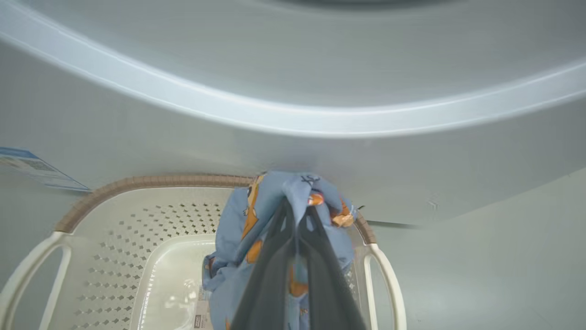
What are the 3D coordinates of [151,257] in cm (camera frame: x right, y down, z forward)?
(-18.9, 11.0, 29.2)

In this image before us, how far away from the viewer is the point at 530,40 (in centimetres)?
11.9

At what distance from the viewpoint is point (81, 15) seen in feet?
0.398

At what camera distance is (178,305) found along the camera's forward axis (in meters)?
0.283

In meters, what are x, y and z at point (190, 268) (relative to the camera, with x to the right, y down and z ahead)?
(-0.143, 0.130, 0.306)

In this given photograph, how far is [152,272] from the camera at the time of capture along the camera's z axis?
0.956 feet

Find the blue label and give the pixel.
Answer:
[32,167]

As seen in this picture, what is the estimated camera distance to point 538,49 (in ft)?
0.403

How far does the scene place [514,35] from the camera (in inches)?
4.69

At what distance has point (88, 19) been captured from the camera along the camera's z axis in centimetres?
12.3

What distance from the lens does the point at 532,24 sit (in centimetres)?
11.4
